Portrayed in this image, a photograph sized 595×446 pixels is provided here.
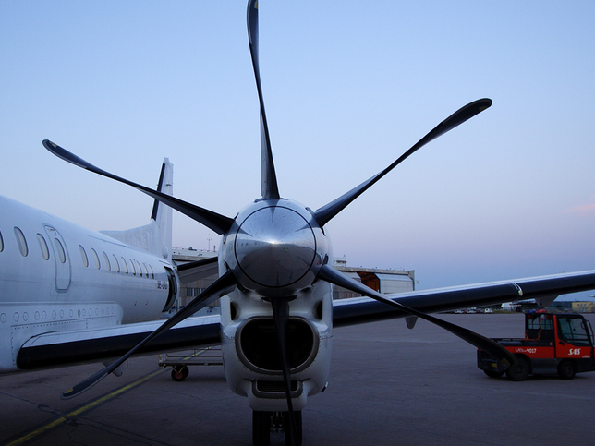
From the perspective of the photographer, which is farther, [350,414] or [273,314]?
[350,414]

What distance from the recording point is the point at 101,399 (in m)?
8.80

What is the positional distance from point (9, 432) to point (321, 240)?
200 inches

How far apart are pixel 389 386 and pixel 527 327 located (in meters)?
4.47

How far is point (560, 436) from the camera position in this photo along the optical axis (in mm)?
6185

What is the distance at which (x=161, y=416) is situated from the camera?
7290mm

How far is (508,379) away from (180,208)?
9.32 m

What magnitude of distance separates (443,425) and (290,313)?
3437 millimetres

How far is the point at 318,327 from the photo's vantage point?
4632mm

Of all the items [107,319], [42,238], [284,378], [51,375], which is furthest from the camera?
[51,375]

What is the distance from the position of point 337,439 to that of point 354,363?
8.47m

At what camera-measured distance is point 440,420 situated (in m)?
7.06

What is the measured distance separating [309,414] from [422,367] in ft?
22.1

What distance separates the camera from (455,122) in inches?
183

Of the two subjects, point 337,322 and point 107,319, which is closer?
point 337,322

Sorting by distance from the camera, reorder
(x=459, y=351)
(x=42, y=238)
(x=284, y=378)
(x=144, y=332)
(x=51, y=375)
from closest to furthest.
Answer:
(x=284, y=378) < (x=144, y=332) < (x=42, y=238) < (x=51, y=375) < (x=459, y=351)

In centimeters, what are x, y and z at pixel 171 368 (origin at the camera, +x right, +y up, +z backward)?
(-333, -386, -1341)

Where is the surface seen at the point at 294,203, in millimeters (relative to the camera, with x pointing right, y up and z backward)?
(-30, 157, -4293)

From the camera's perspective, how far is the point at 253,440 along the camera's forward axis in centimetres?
568

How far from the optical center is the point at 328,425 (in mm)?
6741

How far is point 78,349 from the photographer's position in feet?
17.3

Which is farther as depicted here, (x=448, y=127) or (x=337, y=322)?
(x=337, y=322)

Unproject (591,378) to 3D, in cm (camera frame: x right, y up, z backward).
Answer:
(628, -333, -1123)
